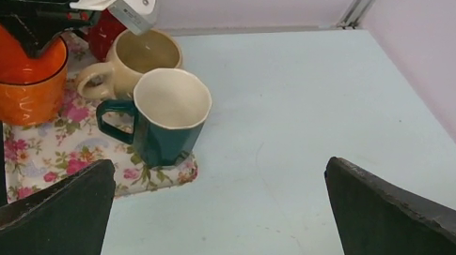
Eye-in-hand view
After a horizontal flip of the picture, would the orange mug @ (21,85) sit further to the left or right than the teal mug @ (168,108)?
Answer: right
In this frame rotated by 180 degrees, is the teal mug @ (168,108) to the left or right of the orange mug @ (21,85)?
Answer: left
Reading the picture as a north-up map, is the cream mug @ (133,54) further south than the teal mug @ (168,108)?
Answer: no
